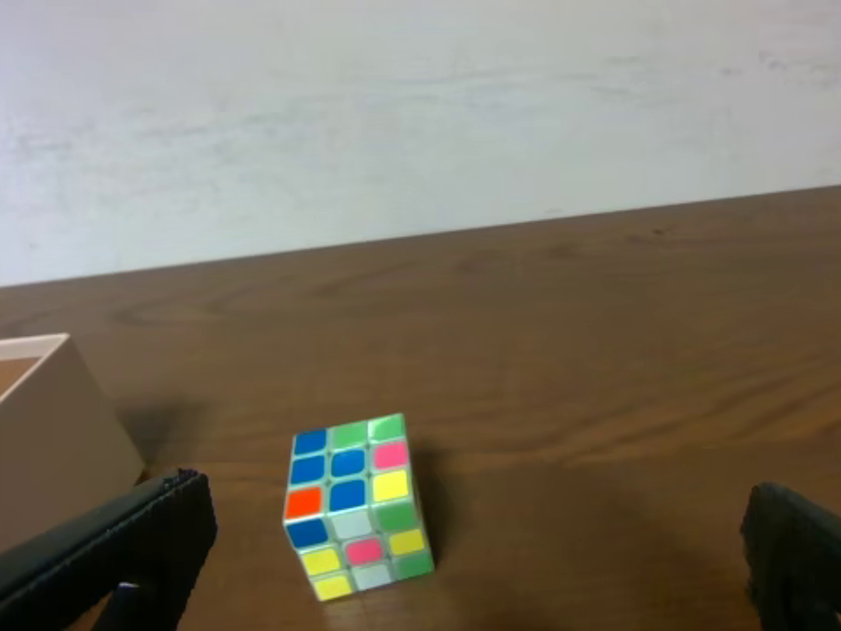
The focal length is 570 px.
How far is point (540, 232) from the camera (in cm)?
58.9
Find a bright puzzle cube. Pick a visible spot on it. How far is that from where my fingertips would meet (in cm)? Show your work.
Where the fingertips would meet: pixel (471, 521), depth ≈ 9.5 cm
Bright puzzle cube: pixel (351, 507), depth ≈ 24.0 cm
Ahead = object depth − fingertip depth = 24.0 − 9.5 = 14.5 cm
Right of the fingertips ≈ -5.1 cm
Down from the fingertips ≈ 4.7 cm
Total distance = √(ahead² + right² + down²) = √(14.5² + (-5.1)² + 4.7²) = 16.1 cm
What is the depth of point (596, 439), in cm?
33.4
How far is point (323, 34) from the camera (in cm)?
50.0
